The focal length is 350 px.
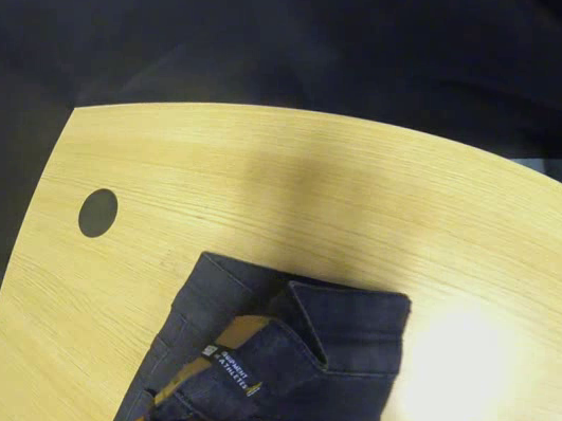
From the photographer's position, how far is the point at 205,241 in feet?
0.882

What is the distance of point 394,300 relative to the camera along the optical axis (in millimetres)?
207

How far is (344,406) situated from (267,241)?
0.470 feet

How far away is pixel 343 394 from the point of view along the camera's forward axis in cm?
17.8

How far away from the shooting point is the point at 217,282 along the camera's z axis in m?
0.249

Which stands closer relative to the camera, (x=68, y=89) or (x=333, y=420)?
(x=333, y=420)

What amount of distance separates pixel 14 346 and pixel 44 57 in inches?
17.13

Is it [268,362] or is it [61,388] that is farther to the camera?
[61,388]

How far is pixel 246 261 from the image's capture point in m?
0.253

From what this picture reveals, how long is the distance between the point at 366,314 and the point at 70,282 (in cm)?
28.7

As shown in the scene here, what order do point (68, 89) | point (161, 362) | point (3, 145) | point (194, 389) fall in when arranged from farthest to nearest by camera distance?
point (68, 89), point (3, 145), point (161, 362), point (194, 389)

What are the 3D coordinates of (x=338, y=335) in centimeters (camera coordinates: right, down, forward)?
(3.9, 8.3, 19.5)

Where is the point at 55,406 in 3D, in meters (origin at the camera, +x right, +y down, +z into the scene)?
(-0.221, 0.229, 0.235)

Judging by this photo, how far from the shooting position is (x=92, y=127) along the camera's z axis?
0.378 meters

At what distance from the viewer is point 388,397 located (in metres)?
0.185

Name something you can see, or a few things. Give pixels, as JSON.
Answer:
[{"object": "jeans", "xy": [318, 366]}]

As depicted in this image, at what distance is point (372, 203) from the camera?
9.74 inches
